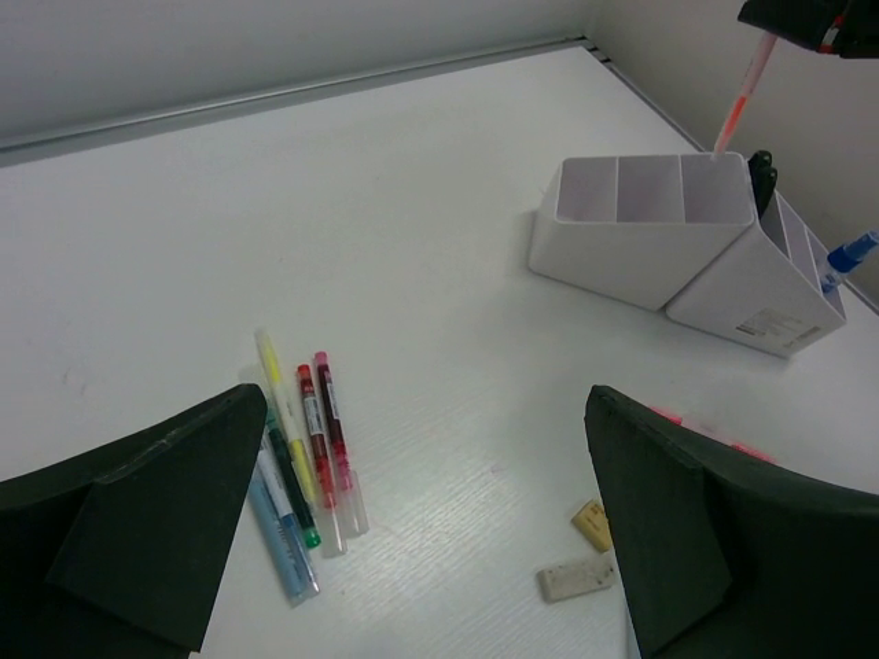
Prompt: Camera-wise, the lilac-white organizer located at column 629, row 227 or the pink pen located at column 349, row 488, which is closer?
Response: pink pen

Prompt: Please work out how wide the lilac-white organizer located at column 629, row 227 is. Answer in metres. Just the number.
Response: 0.178

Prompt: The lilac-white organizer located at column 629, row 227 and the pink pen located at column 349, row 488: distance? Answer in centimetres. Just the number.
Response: 30.5

